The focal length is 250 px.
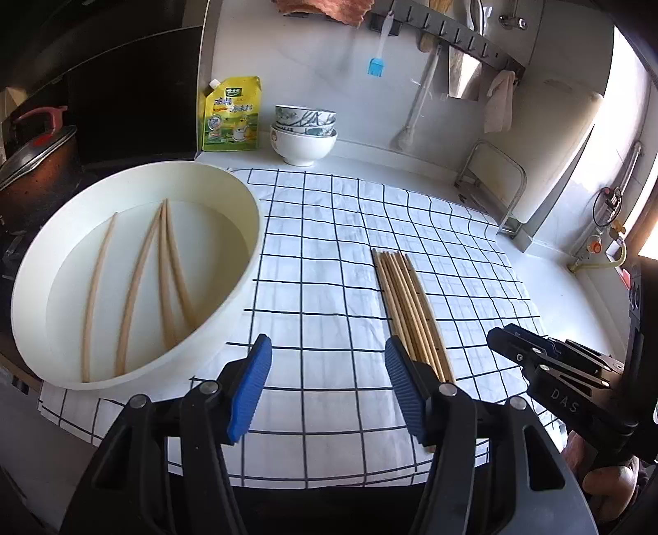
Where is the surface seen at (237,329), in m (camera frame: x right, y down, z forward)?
(-0.085, 0.050, 0.222)

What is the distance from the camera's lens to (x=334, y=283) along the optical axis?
283 millimetres

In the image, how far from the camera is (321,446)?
0.540ft

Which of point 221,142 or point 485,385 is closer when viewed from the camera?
point 485,385

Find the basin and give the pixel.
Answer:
[247, 264]

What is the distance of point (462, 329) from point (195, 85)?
0.608 meters

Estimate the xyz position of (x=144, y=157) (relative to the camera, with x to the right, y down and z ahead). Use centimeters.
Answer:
(-42.1, -27.0, 41.2)

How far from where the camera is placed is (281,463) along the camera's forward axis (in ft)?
0.489

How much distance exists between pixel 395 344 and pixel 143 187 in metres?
0.353

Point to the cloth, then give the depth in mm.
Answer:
(329, 255), 310 mm

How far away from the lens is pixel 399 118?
19.61 inches

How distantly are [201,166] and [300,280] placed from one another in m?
0.188

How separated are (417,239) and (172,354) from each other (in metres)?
0.365

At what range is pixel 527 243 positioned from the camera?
1.501 feet

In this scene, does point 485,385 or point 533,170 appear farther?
point 533,170

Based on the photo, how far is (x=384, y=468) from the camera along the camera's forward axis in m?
0.159

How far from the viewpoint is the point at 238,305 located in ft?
0.562

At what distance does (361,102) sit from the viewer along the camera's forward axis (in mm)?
468

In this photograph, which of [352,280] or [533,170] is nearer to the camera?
[352,280]
